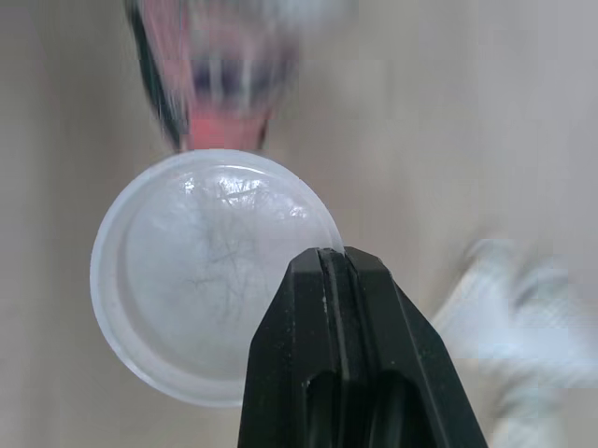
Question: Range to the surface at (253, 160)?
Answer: The depth of the surface at (253, 160) is 0.107 m.

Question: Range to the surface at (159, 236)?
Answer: The depth of the surface at (159, 236) is 0.108 m.

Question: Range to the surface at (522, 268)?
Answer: The depth of the surface at (522, 268) is 0.266 m.

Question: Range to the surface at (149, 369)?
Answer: The depth of the surface at (149, 369) is 0.101 m.

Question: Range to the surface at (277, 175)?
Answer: The depth of the surface at (277, 175) is 0.108 m.

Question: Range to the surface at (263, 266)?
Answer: The depth of the surface at (263, 266) is 0.113 m.

